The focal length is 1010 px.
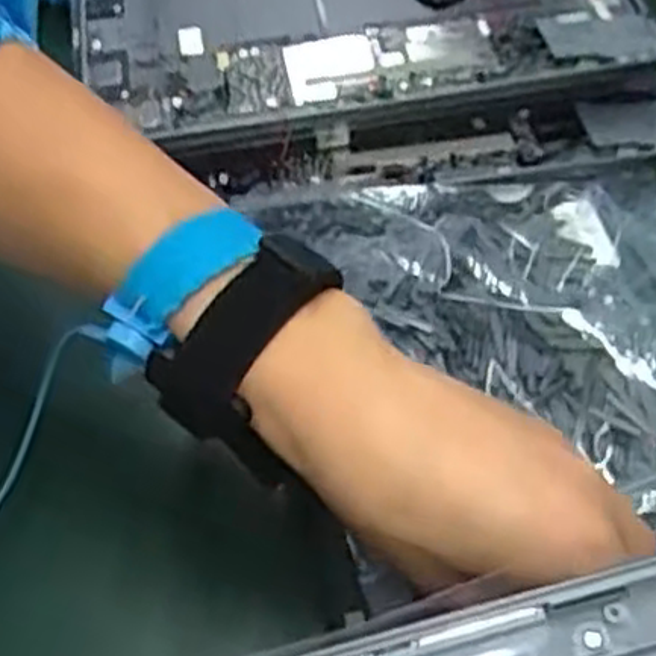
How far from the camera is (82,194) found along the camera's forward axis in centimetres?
29.4

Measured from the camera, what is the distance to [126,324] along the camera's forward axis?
0.966 ft

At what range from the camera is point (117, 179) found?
0.980 feet

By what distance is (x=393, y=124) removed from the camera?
43.4 centimetres

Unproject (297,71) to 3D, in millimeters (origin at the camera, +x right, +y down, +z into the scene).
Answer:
(-13, -113, 446)

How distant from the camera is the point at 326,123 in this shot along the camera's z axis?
42.7 cm

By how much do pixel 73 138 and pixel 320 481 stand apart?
0.123m

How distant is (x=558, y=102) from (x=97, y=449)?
0.248 meters

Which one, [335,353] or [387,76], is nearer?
[335,353]

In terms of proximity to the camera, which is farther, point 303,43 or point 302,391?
point 303,43

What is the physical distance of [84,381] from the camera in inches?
15.22

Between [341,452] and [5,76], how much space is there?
5.89 inches

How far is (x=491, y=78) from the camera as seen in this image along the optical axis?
435mm

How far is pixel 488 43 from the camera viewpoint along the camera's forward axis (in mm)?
452

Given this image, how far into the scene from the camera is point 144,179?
304 millimetres

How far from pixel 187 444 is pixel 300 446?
0.384 feet

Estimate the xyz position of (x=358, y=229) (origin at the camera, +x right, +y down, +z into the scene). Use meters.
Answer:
(0.012, -0.041, 0.416)

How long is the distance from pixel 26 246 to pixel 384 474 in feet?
0.426

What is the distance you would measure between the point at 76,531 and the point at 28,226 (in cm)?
15.4

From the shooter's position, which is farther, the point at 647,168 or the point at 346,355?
the point at 647,168

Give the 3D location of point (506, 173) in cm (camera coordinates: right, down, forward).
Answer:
(7.8, -6.8, 44.3)
